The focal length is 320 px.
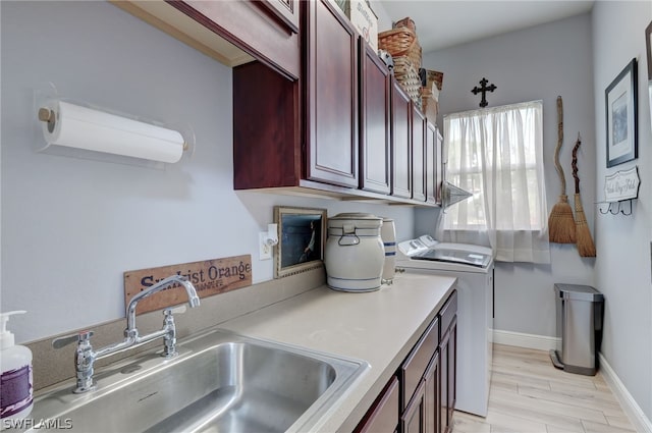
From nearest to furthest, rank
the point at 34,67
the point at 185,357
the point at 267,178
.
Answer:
the point at 34,67, the point at 185,357, the point at 267,178

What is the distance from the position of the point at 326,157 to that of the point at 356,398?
76cm

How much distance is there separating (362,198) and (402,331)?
0.84 m

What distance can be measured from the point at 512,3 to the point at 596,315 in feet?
8.61

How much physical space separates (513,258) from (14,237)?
3.42 meters

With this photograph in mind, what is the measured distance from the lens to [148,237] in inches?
36.2

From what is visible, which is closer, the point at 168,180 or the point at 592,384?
the point at 168,180

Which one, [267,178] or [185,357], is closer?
[185,357]

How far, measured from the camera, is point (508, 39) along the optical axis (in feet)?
10.4

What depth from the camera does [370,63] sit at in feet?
4.93

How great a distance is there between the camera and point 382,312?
130 cm

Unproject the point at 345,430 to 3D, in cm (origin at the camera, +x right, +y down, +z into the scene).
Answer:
(4, 43, 65)

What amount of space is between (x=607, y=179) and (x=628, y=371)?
51.7 inches

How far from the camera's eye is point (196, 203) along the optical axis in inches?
41.7

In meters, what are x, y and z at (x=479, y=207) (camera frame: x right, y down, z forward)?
(1.53, -0.09, 3.21)

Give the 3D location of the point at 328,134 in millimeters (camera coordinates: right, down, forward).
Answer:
(9, -296, 1172)

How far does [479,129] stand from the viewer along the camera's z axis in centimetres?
319

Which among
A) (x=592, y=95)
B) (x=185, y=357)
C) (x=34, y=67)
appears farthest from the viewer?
(x=592, y=95)

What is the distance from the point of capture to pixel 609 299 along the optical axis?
2.42m

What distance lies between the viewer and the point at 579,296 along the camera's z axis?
2594 millimetres

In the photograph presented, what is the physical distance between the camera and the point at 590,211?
285 cm

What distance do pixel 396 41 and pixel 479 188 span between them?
1831 millimetres

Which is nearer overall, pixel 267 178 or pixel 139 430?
pixel 139 430
